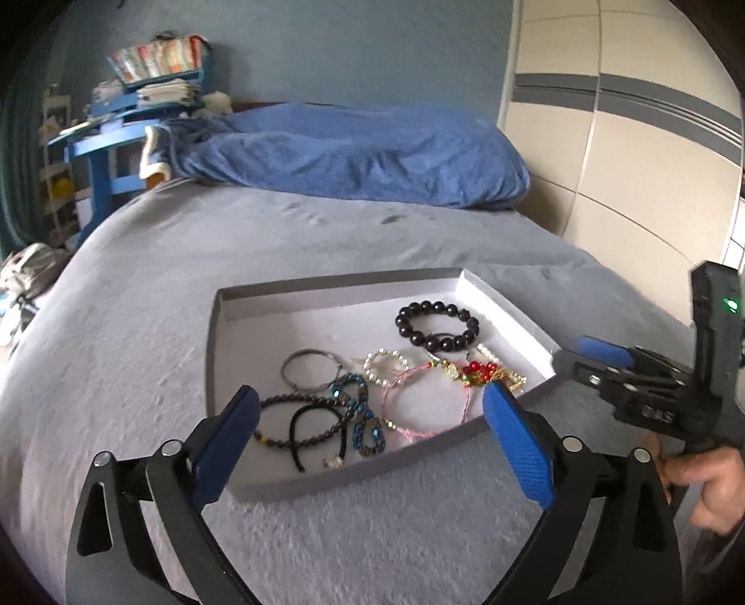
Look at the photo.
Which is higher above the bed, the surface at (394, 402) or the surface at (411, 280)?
surface at (411, 280)
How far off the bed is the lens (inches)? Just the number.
6.9
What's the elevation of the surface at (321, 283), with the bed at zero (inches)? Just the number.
1.2
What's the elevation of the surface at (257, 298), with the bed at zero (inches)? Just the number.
0.9
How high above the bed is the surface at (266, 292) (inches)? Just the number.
1.0
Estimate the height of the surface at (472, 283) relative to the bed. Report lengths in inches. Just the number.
1.1
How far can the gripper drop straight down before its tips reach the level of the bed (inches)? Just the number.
2.9
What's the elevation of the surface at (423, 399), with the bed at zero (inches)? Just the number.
0.0
